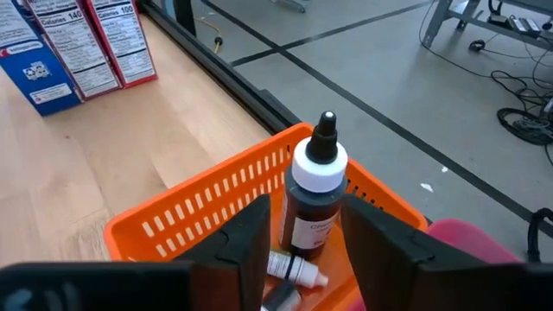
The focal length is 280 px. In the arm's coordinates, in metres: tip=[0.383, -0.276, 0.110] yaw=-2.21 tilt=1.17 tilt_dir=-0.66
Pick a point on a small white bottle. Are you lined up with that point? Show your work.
Small white bottle: pixel (306, 276)
Going straight down, the gripper lands at: (290, 291)
Gap right in the picture: about 0.011 m
Gap up in the picture: about 0.009 m
Picture right, in the arm's axes = (cos(yaw), sin(yaw)) = (cos(-2.21), sin(-2.21)) = (-0.597, -0.803)
Picture up, in the arm's axes = (-sin(yaw), cos(yaw)) = (0.803, -0.597)
Move = gap right * picture right + gap up * picture up = 0.011 * (-0.597, -0.803) + 0.009 * (0.803, -0.597) = (0.001, -0.014) m
New position = tip + move = (0.383, -0.276) + (0.001, -0.014) = (0.384, -0.290) m
Distance to move = sqrt(0.001^2 + (-0.014)^2) = 0.014 m
Lined up (within 0.02 m)? 0.014 < 0.02, so yes
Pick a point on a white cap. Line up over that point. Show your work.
White cap: pixel (320, 177)
Going straight down, the gripper lands at: (290, 291)
Gap right in the picture: about 0.010 m
Gap up in the picture: about 0.024 m
Picture right, in the arm's axes = (cos(yaw), sin(yaw)) = (cos(-2.21), sin(-2.21)) = (-0.597, -0.803)
Picture up, in the arm's axes = (-sin(yaw), cos(yaw)) = (0.803, -0.597)
Move = gap right * picture right + gap up * picture up = 0.010 * (-0.597, -0.803) + 0.024 * (0.803, -0.597) = (0.013, -0.022) m
New position = tip + move = (0.383, -0.276) + (0.013, -0.022) = (0.396, -0.298) m
Distance to move = sqrt(0.013^2 + (-0.022)^2) = 0.026 m
Lined up before moving (within 0.02 m)? 0.026 >= 0.02, so no
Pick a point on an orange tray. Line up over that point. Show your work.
Orange tray: pixel (160, 228)
Going straight down, the gripper lands at: (290, 291)
Gap right in the picture: about -0.083 m
Gap up in the picture: about 0.031 m
Picture right, in the arm's axes = (cos(yaw), sin(yaw)) = (cos(-2.21), sin(-2.21)) = (-0.597, -0.803)
Picture up, in the arm's axes = (-sin(yaw), cos(yaw)) = (0.803, -0.597)
Move = gap right * picture right + gap up * picture up = -0.083 * (-0.597, -0.803) + 0.031 * (0.803, -0.597) = (0.074, 0.048) m
New position = tip + move = (0.383, -0.276) + (0.074, 0.048) = (0.457, -0.228) m
Distance to move = sqrt(0.074^2 + 0.048^2) = 0.088 m
Lined up before moving (within 0.02 m)? 0.088 >= 0.02, so no
